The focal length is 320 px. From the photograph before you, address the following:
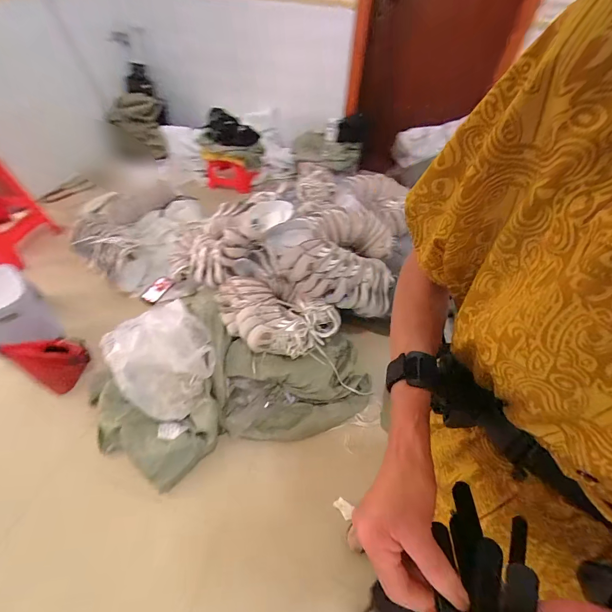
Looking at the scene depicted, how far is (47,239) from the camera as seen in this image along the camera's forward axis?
5.754ft

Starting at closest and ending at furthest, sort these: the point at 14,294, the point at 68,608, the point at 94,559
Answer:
the point at 68,608 → the point at 94,559 → the point at 14,294

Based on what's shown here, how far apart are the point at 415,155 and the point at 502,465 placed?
2.210m

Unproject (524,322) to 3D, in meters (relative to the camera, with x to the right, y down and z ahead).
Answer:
(0.136, 0.010, 0.199)

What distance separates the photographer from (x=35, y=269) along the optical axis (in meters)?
1.695

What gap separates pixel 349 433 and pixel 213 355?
57.0 centimetres

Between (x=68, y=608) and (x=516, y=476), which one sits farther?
(x=68, y=608)

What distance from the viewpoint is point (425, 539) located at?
0.223 m

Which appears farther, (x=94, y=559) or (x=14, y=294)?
(x=14, y=294)

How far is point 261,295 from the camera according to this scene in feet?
3.890

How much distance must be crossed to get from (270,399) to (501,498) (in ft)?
3.159

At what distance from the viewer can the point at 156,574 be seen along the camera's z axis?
1057 millimetres

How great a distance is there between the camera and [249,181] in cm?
232.2

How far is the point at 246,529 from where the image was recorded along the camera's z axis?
1131 millimetres

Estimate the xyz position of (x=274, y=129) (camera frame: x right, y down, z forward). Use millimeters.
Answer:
(-235, -1319, 2389)

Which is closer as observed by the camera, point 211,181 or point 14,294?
point 14,294

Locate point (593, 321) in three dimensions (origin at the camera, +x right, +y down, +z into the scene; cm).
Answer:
(15.3, 0.8, 17.0)

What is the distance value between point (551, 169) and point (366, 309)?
1069mm

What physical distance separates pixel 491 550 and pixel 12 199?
238.1cm

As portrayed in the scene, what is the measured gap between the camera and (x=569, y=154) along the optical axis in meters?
0.164

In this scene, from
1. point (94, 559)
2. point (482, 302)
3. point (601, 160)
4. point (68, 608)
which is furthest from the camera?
point (94, 559)

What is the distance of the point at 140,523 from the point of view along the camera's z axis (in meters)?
1.128

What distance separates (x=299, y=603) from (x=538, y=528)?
3.580 feet
